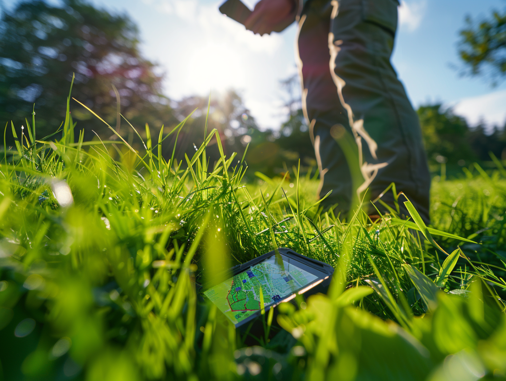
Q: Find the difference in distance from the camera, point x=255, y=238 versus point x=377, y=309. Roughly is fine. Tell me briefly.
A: Around 3 inches deeper.
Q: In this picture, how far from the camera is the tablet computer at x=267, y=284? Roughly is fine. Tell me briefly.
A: Depth: 13 inches.
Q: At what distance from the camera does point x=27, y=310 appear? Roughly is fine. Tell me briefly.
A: 8 inches or so.
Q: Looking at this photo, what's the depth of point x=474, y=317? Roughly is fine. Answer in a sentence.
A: Its depth is about 8 inches.
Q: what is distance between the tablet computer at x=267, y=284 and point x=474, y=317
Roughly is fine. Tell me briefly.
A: Roughly 7 inches.
